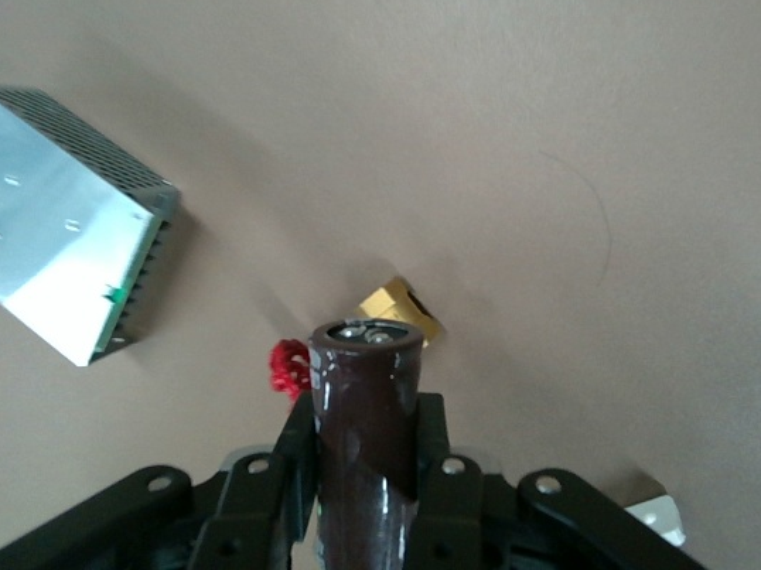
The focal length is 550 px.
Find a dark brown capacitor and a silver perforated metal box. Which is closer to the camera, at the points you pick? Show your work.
Dark brown capacitor: pixel (365, 415), depth ≈ 12.9 cm
Silver perforated metal box: pixel (45, 238), depth ≈ 27.6 cm
Comparison: 12.9 < 27.6
Closer to the camera: dark brown capacitor
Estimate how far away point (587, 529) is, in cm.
9.6
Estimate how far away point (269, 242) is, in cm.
28.5
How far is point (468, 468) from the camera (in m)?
0.12
